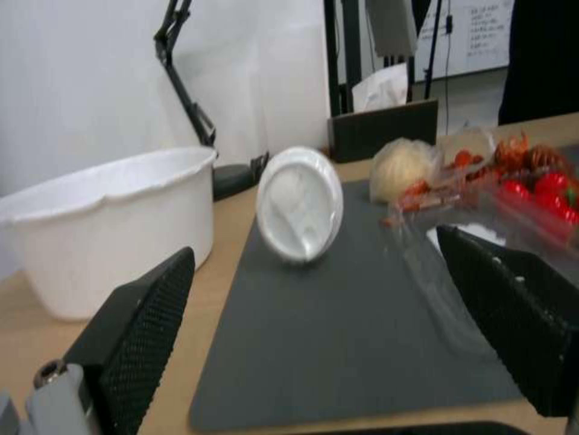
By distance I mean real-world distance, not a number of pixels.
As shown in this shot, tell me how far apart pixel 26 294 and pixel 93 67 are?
21.36 inches

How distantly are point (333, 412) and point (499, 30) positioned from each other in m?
2.857

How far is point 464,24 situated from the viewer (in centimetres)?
222.1

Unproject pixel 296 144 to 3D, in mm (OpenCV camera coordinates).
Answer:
(20, -144, 729)

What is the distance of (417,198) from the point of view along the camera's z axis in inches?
14.37

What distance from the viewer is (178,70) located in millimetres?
738

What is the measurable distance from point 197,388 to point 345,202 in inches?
12.08

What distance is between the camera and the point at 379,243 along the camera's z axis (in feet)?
1.072

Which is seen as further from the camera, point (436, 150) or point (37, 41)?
point (37, 41)

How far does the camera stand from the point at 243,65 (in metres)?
0.724

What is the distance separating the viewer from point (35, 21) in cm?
71.1

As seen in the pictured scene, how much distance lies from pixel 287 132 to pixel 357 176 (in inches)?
8.97

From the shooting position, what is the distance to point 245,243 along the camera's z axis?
381 mm

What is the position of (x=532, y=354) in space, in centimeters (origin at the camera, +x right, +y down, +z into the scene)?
(6.2, 2.5, 7.5)

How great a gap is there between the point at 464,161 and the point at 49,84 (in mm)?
933

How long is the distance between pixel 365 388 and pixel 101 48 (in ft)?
2.756

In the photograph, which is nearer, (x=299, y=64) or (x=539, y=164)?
(x=539, y=164)

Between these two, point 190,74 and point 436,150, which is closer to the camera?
point 436,150

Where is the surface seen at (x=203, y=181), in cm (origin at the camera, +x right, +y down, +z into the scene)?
(-9.3, -3.3, 32.5)

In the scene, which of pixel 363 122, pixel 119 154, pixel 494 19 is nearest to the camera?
pixel 363 122

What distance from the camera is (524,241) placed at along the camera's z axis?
0.259 m

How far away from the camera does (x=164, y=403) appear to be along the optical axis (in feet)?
0.637

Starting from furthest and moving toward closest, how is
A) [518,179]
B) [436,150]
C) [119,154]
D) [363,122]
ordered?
[119,154], [363,122], [436,150], [518,179]
